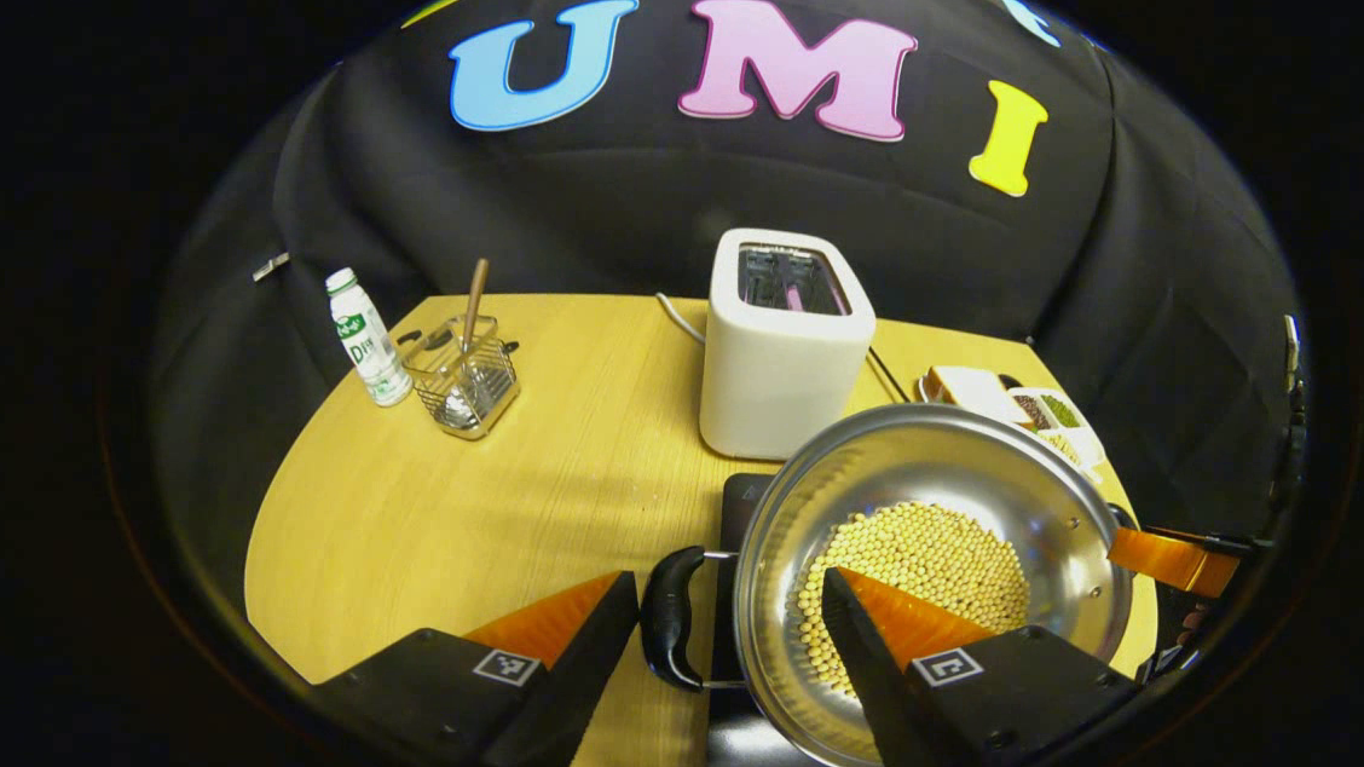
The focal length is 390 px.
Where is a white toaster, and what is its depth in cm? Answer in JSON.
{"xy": [792, 317], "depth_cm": 25.5}
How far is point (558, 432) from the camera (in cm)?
36.6
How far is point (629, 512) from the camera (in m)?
0.310
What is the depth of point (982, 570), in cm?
21.0
